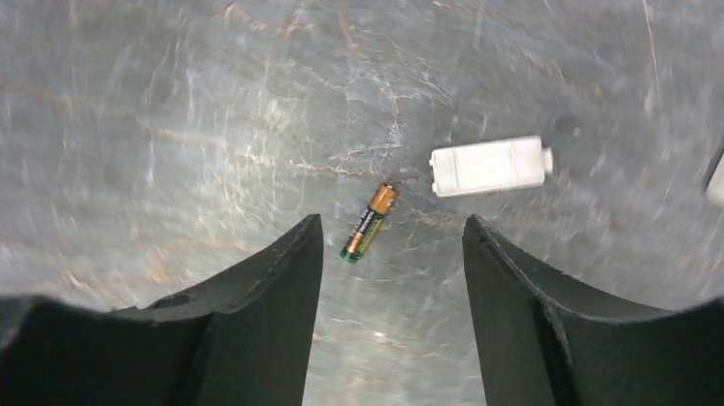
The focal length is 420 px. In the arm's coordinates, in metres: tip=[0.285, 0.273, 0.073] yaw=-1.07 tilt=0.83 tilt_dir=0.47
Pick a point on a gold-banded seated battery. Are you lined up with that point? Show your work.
Gold-banded seated battery: pixel (373, 216)
Where the gripper would land if lowered straight down: (390, 201)
Error right in the image: about -0.009 m
Error up in the image: about -0.008 m
Image right, in the arm's axes = (cos(yaw), sin(yaw)) = (cos(-1.07), sin(-1.07)) = (0.480, -0.877)
Image up, in the arm's axes = (-sin(yaw), cos(yaw)) = (0.877, 0.480)
Move = error right * image right + error up * image up = -0.009 * (0.480, -0.877) + (-0.008) * (0.877, 0.480) = (-0.011, 0.004) m
New position = tip + move = (0.285, 0.273) + (-0.011, 0.004) = (0.274, 0.277) m
Length of the move = sqrt((-0.011)^2 + 0.004^2) = 0.012 m
Lined up (within 0.02 m)? 0.012 < 0.02, so yes
